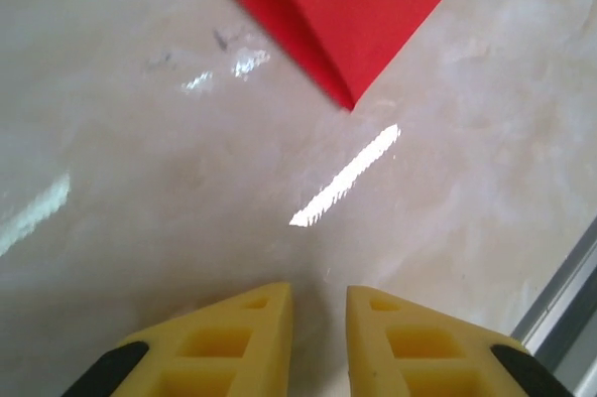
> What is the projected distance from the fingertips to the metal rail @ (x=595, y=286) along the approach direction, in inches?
1.9in or so.
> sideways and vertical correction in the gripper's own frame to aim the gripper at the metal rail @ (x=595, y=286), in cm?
You'd move 10.9cm to the right and 4.2cm down.
